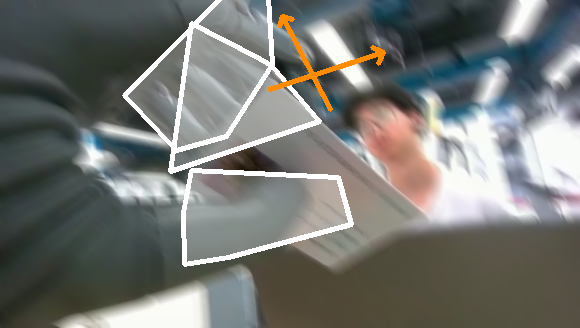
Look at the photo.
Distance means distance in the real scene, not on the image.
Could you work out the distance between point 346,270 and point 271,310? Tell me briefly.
roughly 0.083 metres
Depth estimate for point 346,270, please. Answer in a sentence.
It's roughly 0.233 metres from the lens.
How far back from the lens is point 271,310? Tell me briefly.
Roughly 0.263 metres from the viewpoint.
